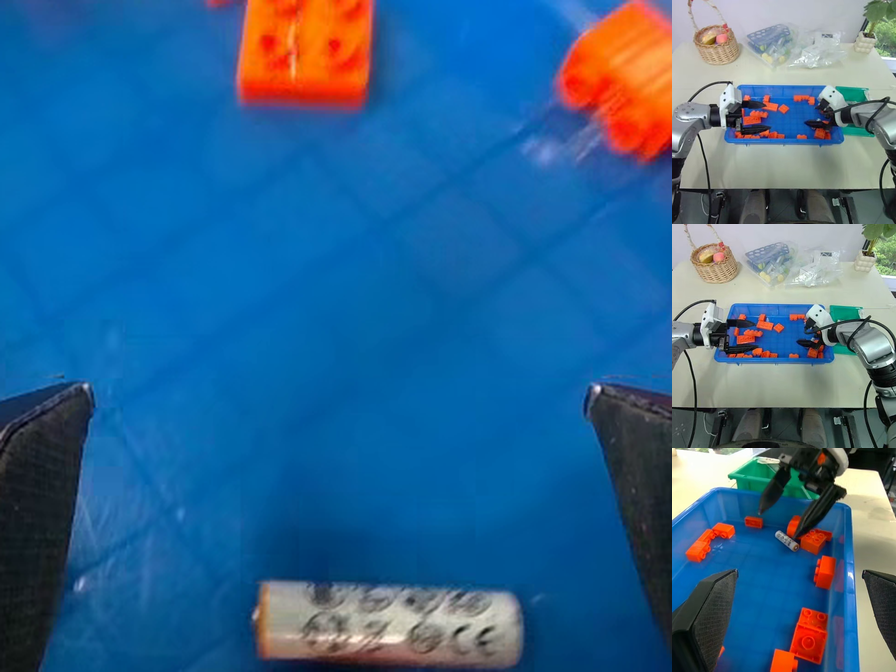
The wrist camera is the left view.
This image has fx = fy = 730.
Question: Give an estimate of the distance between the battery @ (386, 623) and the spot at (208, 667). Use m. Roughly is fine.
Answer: 0.04

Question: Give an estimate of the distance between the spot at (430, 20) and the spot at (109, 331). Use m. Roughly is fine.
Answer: 0.12

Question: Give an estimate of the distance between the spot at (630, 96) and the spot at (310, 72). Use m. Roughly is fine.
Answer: 0.07

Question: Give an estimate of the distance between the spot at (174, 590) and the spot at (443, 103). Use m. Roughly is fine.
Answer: 0.13

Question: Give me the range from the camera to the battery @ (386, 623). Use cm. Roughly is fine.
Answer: 13

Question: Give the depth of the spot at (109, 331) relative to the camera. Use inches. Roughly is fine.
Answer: 6

